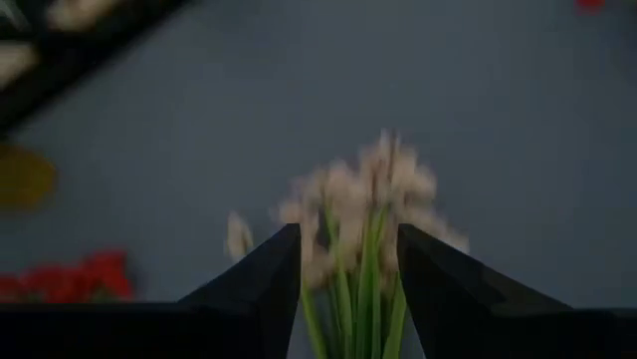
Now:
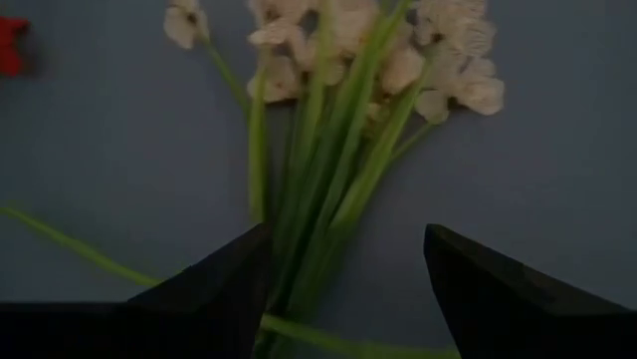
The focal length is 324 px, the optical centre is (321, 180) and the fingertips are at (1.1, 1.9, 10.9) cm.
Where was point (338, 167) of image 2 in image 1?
[373, 328]
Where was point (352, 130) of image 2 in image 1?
[375, 303]
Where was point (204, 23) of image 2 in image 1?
[250, 238]
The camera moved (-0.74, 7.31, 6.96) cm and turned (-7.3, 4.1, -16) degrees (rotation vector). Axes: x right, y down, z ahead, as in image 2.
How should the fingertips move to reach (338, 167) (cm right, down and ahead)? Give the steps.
Same point in image 1: (373, 328)
Lens distortion: small
Corrected for the turn = (373, 328) rotated by (7.3, -4.1, 16) degrees = (313, 285)
Shift in y = 285 - 167 = 118 px
Pixels from centre = 285 - 180 = 105 px
Depth = (focal length * move down - pixels from centre * move ahead) / shift = (324 * 7.31 - 105 * 6.96) / 118 = (2368.44 - 730.8) / 118 = 1637.64 / 118 = 13.9 cm
Right of the camera = (x - centre x) * depth / focal length = (338 - 321) * 13.9 / 324 = 0.7 cm
Down from the camera = (y - centre y) * depth / focal length = (167 - 180) * 13.9 / 324 = -0.6 cm
From the fingertips = (right, down, depth) - fingertips = (0.7, -0.6, 13.9) - (1.1, 1.9, 10.9) = (-0.4, -2.5, 3.0) cm
Would the fingertips close on that exact spot? no
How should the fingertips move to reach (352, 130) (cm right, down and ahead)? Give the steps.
Same point in image 1: (375, 303)
Lens distortion: small
Corrected for the turn = (375, 303) rotated by (7.3, -4.1, 16) degrees = (321, 264)
Shift in y = 264 - 130 = 134 px
Pixels from centre = 264 - 180 = 84 px
Depth = (focal length * move down - pixels from centre * move ahead) / shift = (324 * 7.31 - 84 * 6.96) / 134 = (2368.44 - 584.64) / 134 = 1783.8 / 134 = 13.3 cm
Right of the camera = (x - centre x) * depth / focal length = (352 - 321) * 13.3 / 324 = 1.3 cm
Down from the camera = (y - centre y) * depth / focal length = (130 - 180) * 13.3 / 324 = -2.1 cm
From the fingertips = (right, down, depth) - fingertips = (1.3, -2.1, 13.3) - (1.1, 1.9, 10.9) = (0.2, -4.0, 2.4) cm
Would the fingertips close on that exact spot? no
